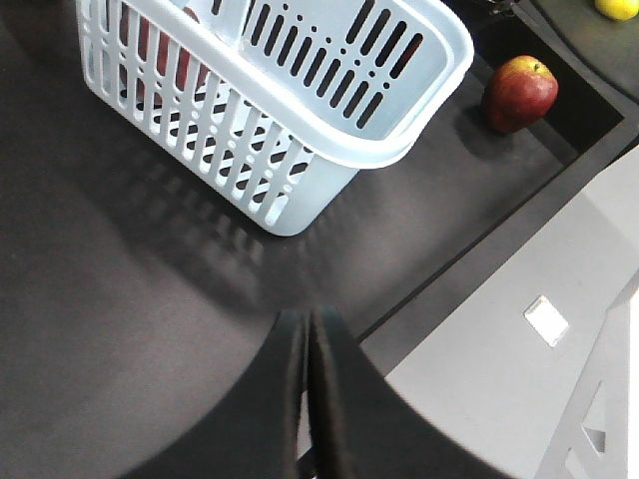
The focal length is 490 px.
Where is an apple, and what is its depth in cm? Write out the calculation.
Location: (520, 94)
Edge pixels: (494, 72), (540, 118)
Size in the image = √((540 - 494)² + (118 - 72)²) = 65 px
True size ≈ 7.1 cm
Distance from the camera = focal length · true size / size in the image = 490 · 7.1 / 65 = 53.5 cm
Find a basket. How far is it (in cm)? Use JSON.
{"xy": [278, 99], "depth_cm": 26.5}
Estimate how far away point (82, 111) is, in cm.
39.4
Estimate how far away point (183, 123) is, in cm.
34.6
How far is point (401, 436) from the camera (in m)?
0.067
